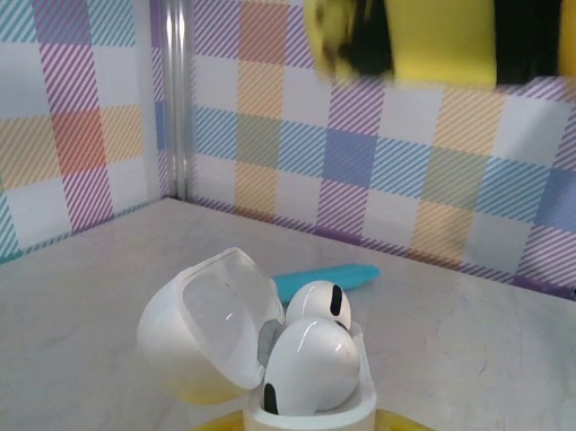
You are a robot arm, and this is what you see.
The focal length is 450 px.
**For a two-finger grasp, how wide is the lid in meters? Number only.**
0.020

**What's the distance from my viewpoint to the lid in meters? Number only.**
0.064

